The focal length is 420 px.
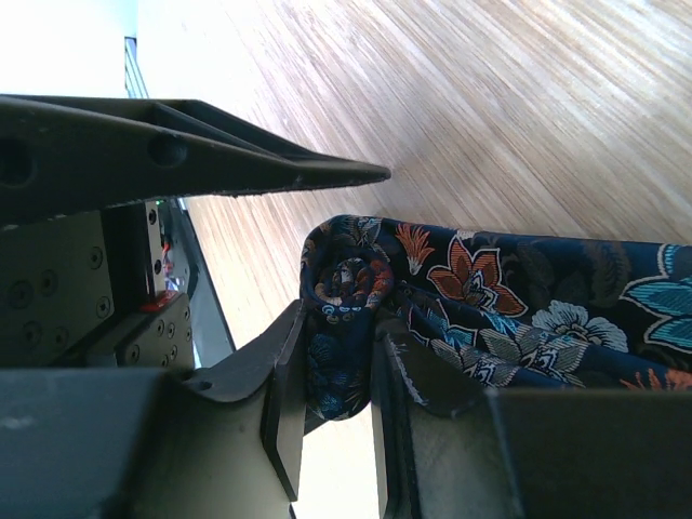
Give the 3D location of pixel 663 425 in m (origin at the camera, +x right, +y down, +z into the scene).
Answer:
(0.024, 0.013, 0.033)

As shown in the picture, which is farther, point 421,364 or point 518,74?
point 518,74

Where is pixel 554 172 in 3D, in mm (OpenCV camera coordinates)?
(51, -22, 105)

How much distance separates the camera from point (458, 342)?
0.389ft

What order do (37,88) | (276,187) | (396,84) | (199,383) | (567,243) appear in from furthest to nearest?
(37,88)
(396,84)
(276,187)
(567,243)
(199,383)

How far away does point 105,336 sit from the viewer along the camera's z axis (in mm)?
136

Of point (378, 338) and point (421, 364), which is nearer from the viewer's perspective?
point (421, 364)

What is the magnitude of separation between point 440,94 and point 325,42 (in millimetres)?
75

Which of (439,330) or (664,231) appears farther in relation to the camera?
(439,330)

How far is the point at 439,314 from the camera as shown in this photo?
126 millimetres

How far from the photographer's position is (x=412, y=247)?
5.47 inches

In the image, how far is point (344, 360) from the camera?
4.79 inches

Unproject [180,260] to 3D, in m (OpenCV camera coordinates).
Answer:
(-0.174, 0.001, 0.439)

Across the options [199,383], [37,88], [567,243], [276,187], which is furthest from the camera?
[37,88]

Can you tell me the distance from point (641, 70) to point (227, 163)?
9.5cm

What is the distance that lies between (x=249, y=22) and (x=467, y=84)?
0.175m

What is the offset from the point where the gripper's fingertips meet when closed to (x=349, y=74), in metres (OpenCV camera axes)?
(0.004, -0.092, 0.020)

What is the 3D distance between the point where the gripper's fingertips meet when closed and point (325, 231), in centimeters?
2.8

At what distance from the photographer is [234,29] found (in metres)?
0.264

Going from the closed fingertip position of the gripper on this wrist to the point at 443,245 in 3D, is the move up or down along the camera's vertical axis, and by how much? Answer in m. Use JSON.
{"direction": "up", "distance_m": 0.022}

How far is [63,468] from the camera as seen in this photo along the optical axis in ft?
0.098

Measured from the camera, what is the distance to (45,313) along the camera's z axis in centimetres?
9.9

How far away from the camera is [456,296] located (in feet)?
0.407

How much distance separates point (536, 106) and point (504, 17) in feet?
0.085

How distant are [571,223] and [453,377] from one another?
5.2 cm

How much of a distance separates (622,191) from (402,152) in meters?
0.074

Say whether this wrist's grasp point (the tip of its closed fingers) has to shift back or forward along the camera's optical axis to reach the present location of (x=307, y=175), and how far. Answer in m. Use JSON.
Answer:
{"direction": "back", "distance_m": 0.025}
